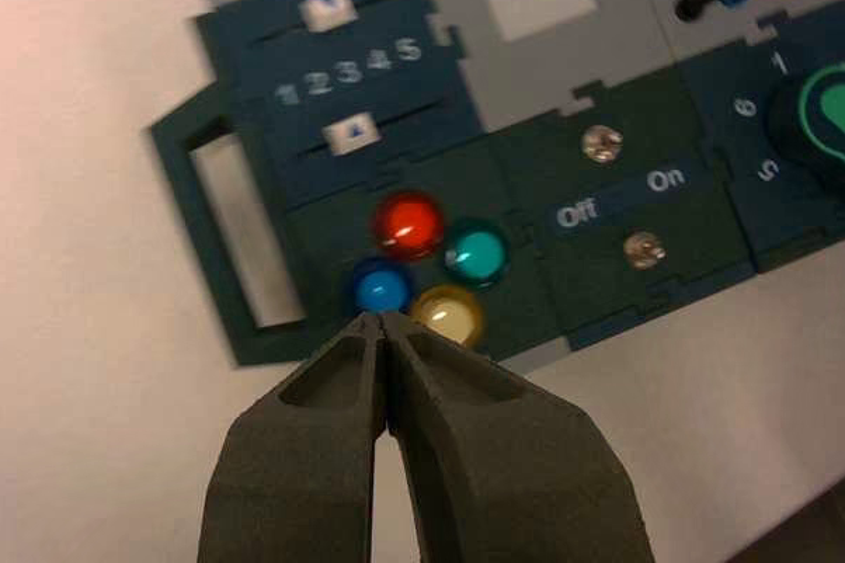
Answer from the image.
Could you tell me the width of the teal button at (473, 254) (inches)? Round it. Roughly 1 inch.
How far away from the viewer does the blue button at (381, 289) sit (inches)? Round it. It's about 11 inches away.
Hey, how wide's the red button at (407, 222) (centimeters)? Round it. 3 centimeters, roughly.
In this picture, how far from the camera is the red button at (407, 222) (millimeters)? Its depth is about 269 millimeters.
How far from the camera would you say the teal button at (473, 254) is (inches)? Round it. Around 11 inches.
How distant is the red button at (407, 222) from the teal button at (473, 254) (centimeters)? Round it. I get 3 centimeters.
